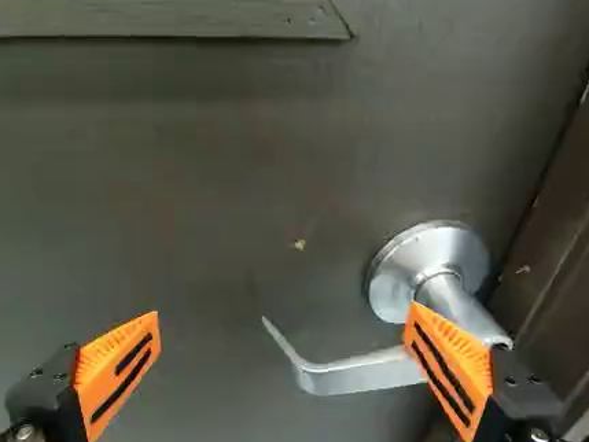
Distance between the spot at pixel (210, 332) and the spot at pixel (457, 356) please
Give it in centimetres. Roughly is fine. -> 16 centimetres
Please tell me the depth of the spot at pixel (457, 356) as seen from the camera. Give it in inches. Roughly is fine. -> 5 inches
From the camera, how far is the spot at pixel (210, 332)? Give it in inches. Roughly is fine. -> 9 inches
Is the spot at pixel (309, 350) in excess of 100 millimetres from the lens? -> yes
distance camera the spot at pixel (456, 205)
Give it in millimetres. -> 216 millimetres
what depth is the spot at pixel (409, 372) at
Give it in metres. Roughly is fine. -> 0.17 metres
